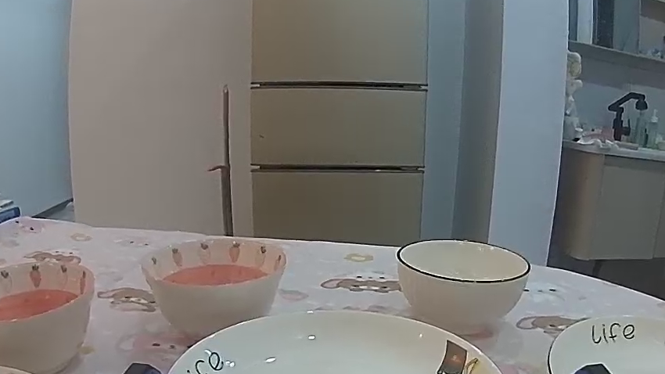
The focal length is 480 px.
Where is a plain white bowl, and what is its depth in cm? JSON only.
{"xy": [463, 283], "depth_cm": 35.9}
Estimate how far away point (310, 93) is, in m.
1.35
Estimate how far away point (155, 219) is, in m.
1.88
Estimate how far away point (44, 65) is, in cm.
288.0
